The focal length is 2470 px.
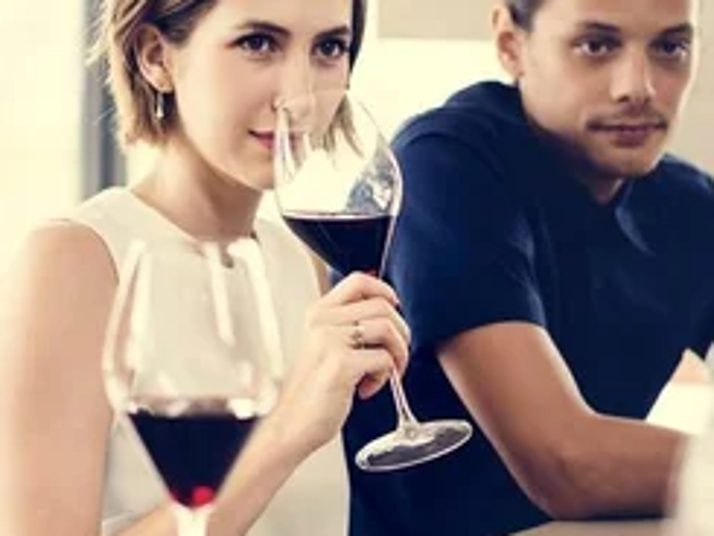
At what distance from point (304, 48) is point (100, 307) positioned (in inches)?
16.8

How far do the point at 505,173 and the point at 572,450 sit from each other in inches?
19.0

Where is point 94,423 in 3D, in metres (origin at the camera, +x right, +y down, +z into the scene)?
(-0.23, 0.14, 2.19)

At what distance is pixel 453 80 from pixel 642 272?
197 cm

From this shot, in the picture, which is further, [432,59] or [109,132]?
[109,132]

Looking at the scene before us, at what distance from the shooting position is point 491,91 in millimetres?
3118

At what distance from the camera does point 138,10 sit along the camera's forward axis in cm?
255

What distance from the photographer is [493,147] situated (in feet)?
9.86

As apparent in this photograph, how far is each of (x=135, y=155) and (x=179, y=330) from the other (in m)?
1.33

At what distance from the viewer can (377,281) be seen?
217 cm

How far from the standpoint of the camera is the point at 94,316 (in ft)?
7.39

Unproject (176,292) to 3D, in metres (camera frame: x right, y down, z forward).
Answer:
(-0.10, 0.01, 1.40)

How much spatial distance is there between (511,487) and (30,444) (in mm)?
827

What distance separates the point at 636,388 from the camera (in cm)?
314

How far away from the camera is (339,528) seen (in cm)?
262

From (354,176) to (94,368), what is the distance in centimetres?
30

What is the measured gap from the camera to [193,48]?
8.26 ft

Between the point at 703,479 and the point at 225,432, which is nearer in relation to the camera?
the point at 703,479

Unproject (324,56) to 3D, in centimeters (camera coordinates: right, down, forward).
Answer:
(-3, -22, 260)

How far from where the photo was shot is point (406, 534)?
2.83 meters

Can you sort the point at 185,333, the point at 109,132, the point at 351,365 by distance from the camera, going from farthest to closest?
the point at 109,132 → the point at 351,365 → the point at 185,333

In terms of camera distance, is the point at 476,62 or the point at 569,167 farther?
the point at 476,62

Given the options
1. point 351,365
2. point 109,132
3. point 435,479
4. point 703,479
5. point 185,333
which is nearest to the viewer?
point 703,479
